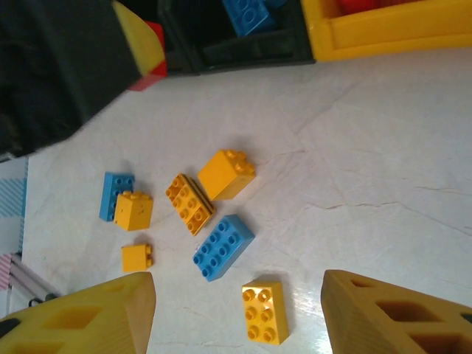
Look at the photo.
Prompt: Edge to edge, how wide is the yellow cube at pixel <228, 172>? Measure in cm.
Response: roughly 5 cm

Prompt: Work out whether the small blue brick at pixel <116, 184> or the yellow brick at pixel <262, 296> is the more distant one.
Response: the small blue brick

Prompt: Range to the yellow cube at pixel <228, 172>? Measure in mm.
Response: roughly 259 mm

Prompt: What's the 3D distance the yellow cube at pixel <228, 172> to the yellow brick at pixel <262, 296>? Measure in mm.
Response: roughly 111 mm

